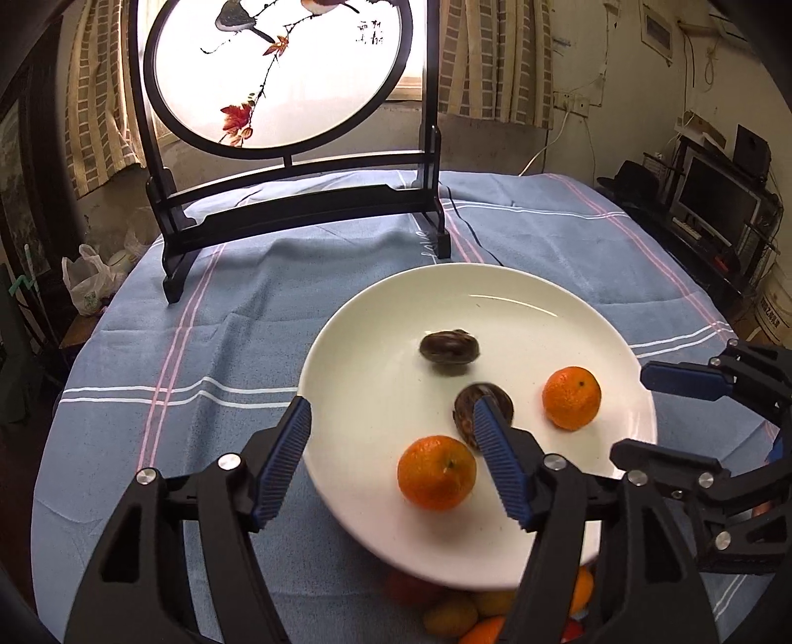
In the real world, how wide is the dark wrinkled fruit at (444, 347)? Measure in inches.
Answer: 1 inch.
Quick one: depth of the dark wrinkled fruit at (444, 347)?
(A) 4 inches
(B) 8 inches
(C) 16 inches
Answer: (B)
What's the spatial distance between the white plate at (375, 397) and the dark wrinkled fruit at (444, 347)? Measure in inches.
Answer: 2 inches.
